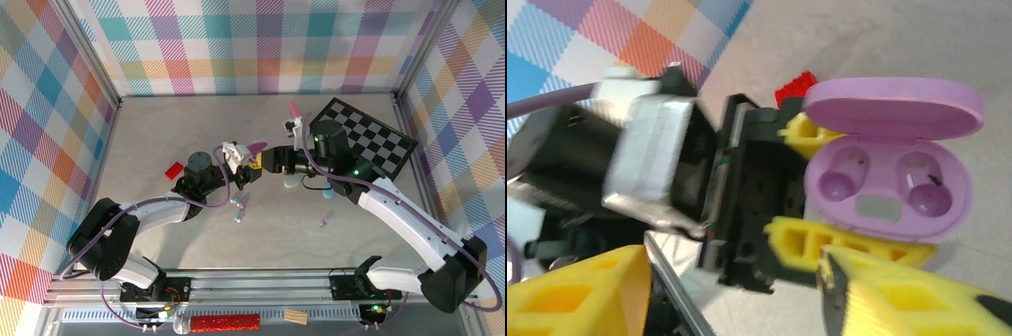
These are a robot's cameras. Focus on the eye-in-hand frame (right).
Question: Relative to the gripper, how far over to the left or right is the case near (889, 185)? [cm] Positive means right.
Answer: 6.0

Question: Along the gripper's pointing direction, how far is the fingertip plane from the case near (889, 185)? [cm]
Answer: 4.1

